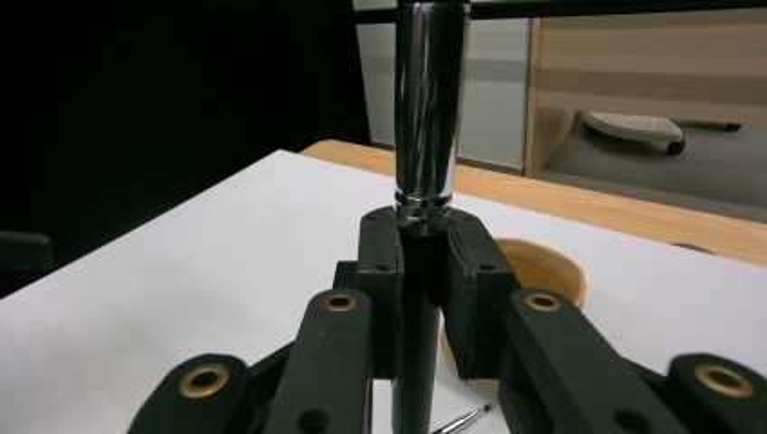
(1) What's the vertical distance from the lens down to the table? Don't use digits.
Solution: Two hundred forty millimetres.
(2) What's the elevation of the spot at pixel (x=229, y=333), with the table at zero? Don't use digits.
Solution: Zero millimetres.
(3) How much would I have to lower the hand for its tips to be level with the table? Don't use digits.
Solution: One hundred seventy-two millimetres.
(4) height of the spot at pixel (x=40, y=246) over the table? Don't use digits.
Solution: One hundred twelve millimetres.
